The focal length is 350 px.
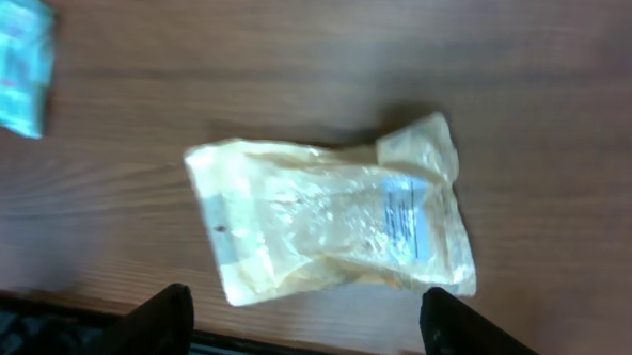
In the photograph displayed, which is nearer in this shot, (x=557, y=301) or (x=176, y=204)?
(x=557, y=301)

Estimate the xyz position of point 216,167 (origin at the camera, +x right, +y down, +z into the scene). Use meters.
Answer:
(-0.086, -0.008, 0.298)

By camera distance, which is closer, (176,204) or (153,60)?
(153,60)

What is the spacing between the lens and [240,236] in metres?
0.308

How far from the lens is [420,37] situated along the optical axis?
0.258 meters

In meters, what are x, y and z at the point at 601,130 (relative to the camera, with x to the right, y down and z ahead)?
(0.207, -0.034, 0.253)

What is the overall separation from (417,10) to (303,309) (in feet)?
0.974

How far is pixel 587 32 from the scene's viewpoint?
0.773 feet

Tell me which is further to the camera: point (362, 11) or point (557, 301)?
point (557, 301)

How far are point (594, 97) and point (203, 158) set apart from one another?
30.3 cm

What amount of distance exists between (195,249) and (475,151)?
29.0 centimetres

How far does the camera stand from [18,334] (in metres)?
0.433

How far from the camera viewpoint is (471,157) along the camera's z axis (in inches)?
10.95

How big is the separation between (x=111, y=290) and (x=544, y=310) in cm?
46.9

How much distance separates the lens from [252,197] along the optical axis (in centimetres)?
29.4

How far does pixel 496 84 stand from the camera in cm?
25.7

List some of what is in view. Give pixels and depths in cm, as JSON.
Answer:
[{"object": "pouch", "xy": [334, 237], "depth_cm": 28.3}]

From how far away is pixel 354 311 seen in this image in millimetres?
350
